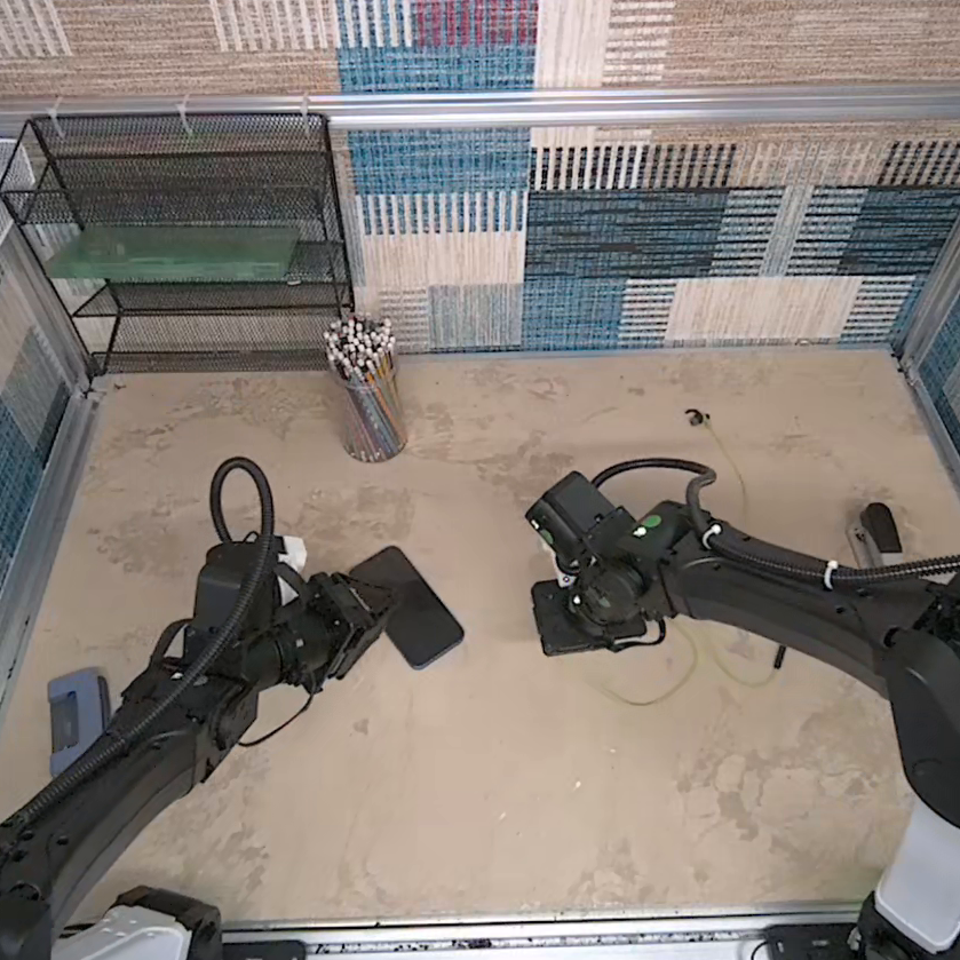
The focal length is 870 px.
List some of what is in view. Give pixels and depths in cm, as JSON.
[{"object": "green board on shelf", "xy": [113, 254], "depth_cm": 99.6}, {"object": "black wire shelf rack", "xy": [173, 240], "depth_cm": 108.9}]
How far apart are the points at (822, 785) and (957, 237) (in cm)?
70.0
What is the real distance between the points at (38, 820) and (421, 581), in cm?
55.1
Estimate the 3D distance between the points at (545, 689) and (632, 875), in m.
0.193
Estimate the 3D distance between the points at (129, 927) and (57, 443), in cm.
75.7
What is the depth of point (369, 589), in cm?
82.2
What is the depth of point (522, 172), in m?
1.056
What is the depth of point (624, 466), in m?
0.883
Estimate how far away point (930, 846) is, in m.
0.575
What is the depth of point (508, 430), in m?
1.157
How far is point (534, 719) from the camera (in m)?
0.903
